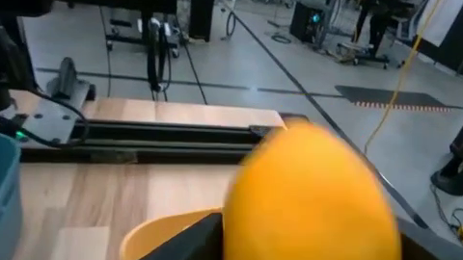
### How far are the gripper fingertips from the yellow fruit at <311, 235>?
0.031 m.

